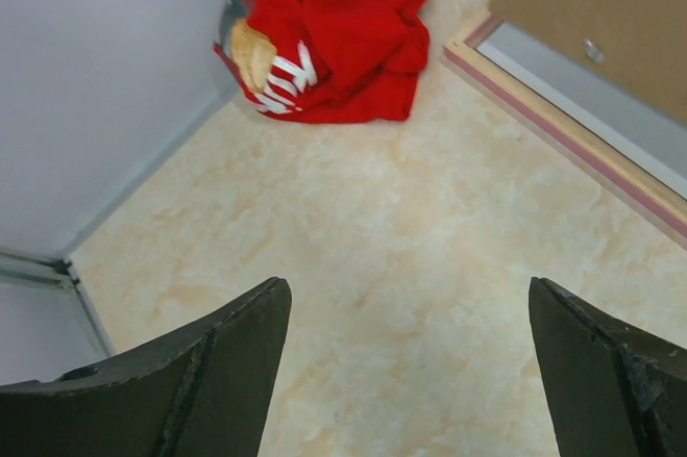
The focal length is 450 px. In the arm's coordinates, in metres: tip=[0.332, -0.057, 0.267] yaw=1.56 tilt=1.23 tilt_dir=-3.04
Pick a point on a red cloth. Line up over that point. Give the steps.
Red cloth: pixel (343, 21)
Spot straight below the gripper: (505, 350)
Gap right in the picture ≈ -0.110 m
Gap up in the picture ≈ 0.284 m
Picture right, in the arm's axes = (cos(yaw), sin(yaw)) = (cos(1.56), sin(1.56)) = (0.011, 1.000)
Picture up, in the arm's axes = (-sin(yaw), cos(yaw)) = (-1.000, 0.011)
Move = gap right · picture right + gap up · picture up = -0.110 · (0.011, 1.000) + 0.284 · (-1.000, 0.011) = (-0.285, -0.107) m
Target = tip + move = (0.332, -0.057) + (-0.285, -0.107) = (0.047, -0.164) m
Distance to move = √((-0.285)² + (-0.107)²) = 0.304 m
Lined up before the move (within 0.02 m)? 0.304 ≥ 0.02, so no
